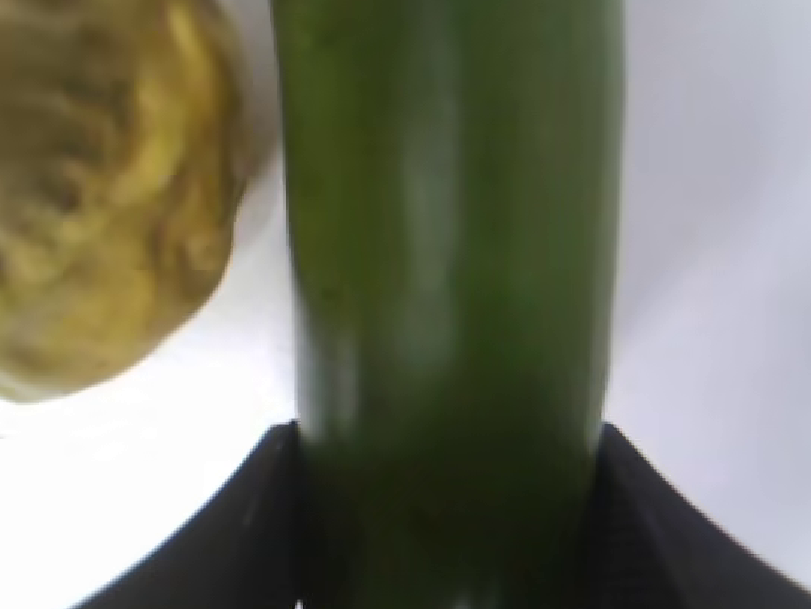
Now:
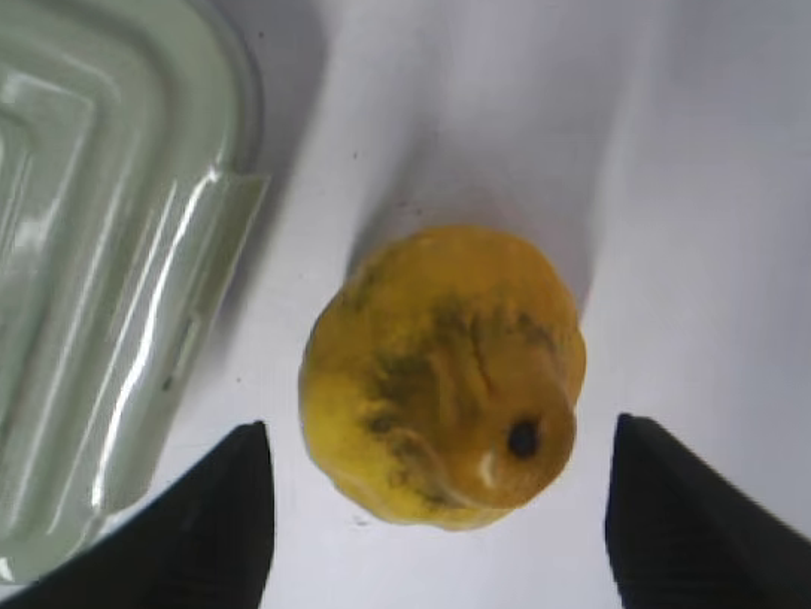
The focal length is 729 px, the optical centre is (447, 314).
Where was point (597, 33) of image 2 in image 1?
out of view
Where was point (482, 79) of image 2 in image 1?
out of view
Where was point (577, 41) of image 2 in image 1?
out of view
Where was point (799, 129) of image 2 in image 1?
out of view
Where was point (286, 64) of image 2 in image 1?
out of view
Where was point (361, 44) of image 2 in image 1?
out of view
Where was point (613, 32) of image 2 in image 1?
out of view
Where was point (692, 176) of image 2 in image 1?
out of view
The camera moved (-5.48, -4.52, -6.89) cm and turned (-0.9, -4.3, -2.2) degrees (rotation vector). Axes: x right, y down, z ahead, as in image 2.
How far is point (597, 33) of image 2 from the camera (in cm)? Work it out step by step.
Match in image 1: out of view, so can't triangulate
Depth by eye: about 18.9 cm
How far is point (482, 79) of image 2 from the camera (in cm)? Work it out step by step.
Match in image 1: out of view, so can't triangulate
Depth by eye: about 19.4 cm
